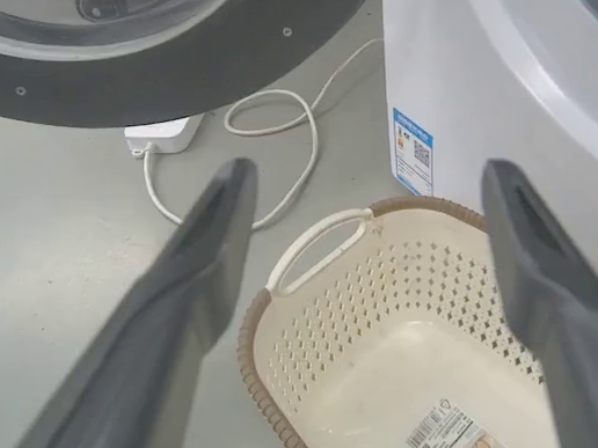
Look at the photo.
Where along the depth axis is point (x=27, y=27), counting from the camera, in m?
0.400 meters
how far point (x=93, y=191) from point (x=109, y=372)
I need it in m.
0.811 meters
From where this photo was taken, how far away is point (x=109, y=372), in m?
0.074 meters
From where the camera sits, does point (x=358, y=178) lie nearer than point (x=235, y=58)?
No
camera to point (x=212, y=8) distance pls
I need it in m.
0.407 meters
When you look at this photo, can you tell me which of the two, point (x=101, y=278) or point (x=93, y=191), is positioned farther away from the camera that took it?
Point (x=93, y=191)
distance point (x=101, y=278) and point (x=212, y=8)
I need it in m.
0.420 meters
